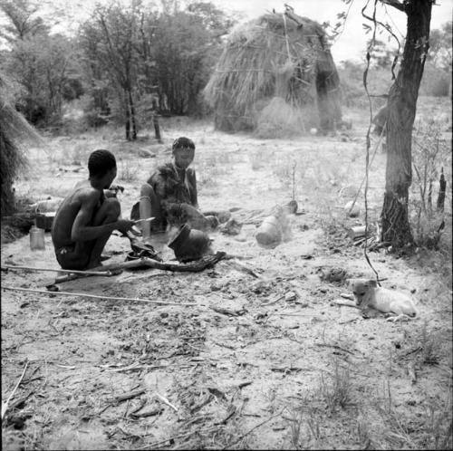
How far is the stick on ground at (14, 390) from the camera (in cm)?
233.1
